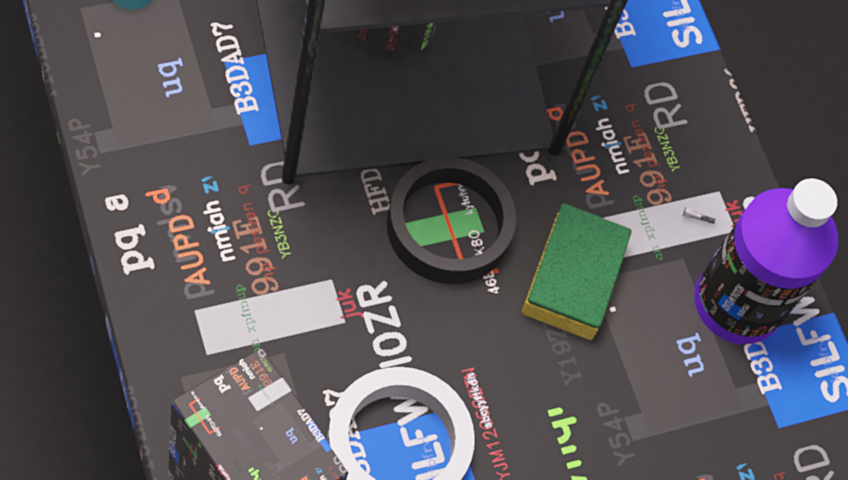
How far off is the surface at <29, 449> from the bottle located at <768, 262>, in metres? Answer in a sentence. The estimated distance from the surface at <29, 449> to the bottle located at <768, 262> is 0.95 m.
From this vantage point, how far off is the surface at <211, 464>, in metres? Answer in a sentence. The z-distance from the camera to the surface at <211, 464> is 1.09 m.
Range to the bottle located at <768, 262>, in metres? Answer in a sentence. The bottle located at <768, 262> has a depth from the camera of 1.23 m.
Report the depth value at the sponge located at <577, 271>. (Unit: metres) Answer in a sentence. Seen from the camera, the sponge located at <577, 271> lies at a depth of 1.32 m.
